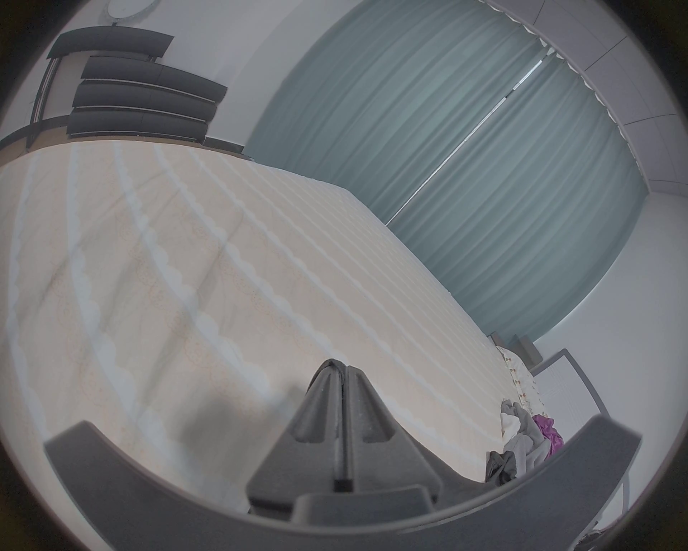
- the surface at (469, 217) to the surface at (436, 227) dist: 24.7 centimetres
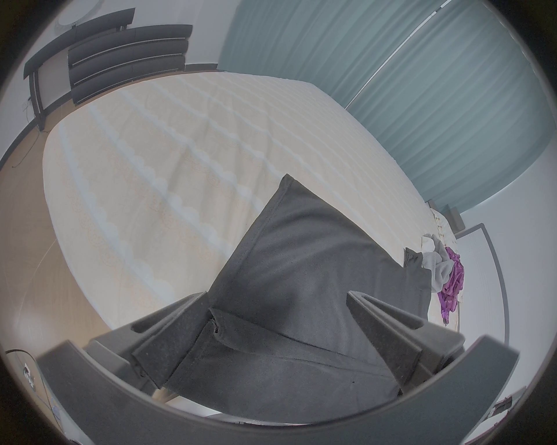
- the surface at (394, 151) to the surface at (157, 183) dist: 171.2 centimetres
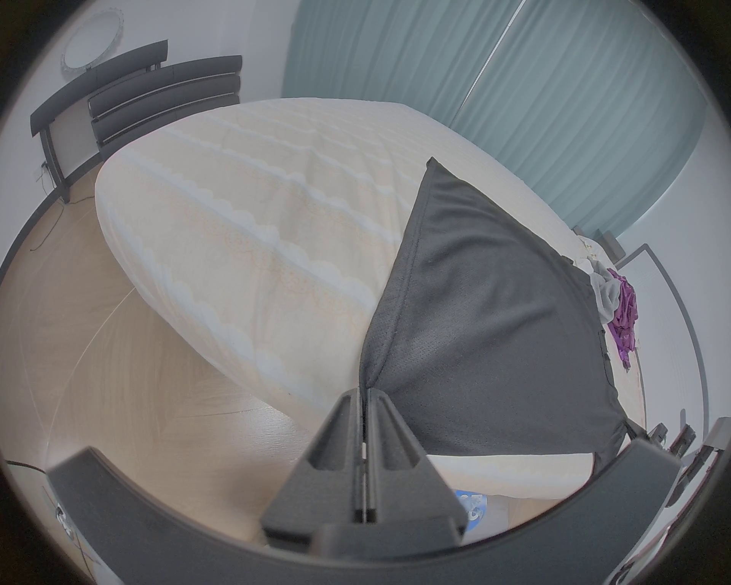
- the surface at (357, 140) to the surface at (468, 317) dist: 34.7 centimetres
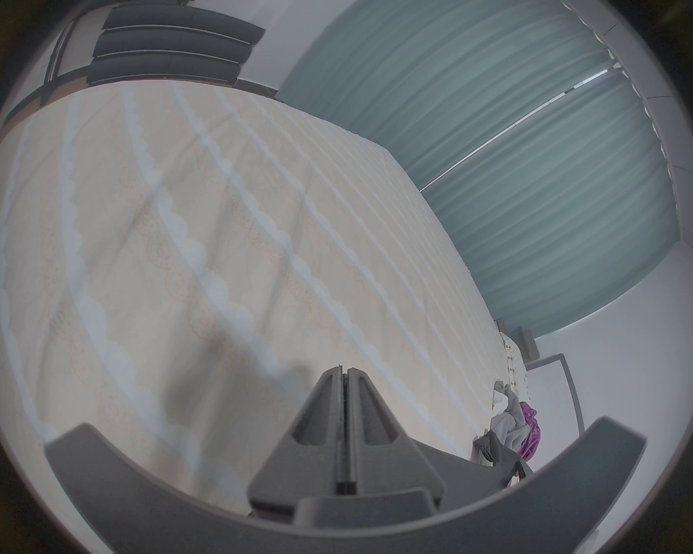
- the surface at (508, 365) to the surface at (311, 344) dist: 144.8 centimetres
